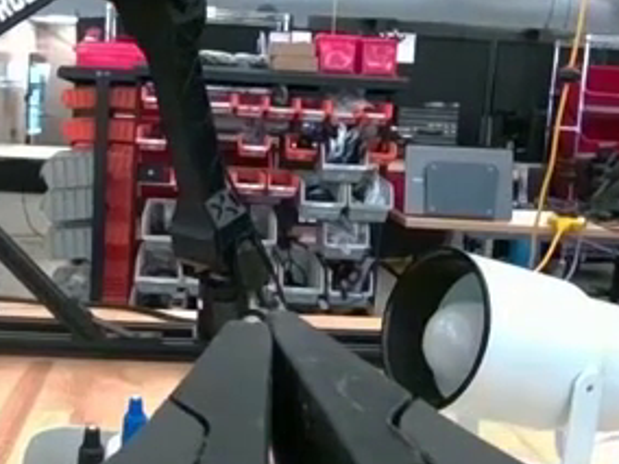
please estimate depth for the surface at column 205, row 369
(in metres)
0.08 m
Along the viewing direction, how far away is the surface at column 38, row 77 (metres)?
4.20 m
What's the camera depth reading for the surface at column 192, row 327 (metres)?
0.78 m
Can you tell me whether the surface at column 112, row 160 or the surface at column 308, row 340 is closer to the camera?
the surface at column 308, row 340
